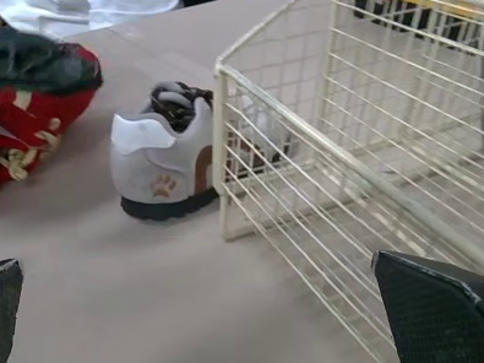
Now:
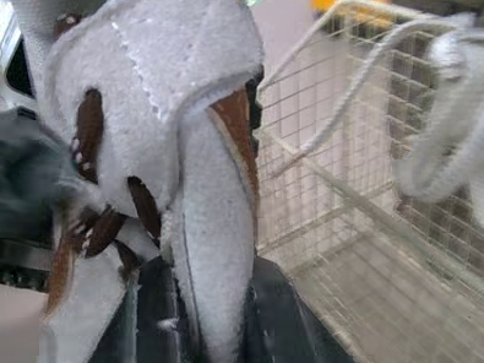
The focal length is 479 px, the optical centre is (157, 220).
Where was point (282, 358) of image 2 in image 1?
on the gripper
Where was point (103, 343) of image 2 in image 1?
on the gripper
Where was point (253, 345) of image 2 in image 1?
on the gripper
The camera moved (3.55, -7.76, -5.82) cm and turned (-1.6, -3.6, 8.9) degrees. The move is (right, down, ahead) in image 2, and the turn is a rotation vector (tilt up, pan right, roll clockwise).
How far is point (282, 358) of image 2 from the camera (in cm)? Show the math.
Same point in image 1: it moves with the camera, so can't triangulate
Depth by eye ~ 6.1 cm
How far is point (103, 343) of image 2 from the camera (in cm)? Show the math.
Same point in image 1: it moves with the camera, so can't triangulate
Depth by eye ~ 6.6 cm
